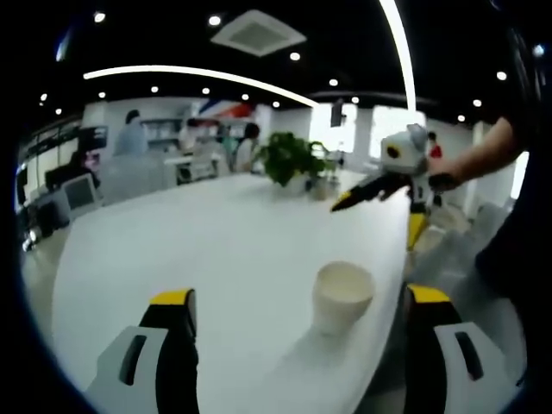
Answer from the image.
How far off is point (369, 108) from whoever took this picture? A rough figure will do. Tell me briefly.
Its depth is about 4.48 metres.
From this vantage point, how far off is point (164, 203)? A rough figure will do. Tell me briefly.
Point (164, 203) sits about 0.68 metres away.
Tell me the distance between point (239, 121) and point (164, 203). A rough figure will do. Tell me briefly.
roughly 5.40 metres
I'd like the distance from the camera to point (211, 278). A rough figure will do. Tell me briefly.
Maybe 0.32 metres.
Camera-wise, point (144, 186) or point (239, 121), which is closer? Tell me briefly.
It's point (144, 186).
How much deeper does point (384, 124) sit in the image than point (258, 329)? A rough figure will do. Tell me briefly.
Depth difference is 4.16 metres.
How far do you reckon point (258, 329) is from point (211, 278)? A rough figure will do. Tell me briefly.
Straight line: 0.15 metres.
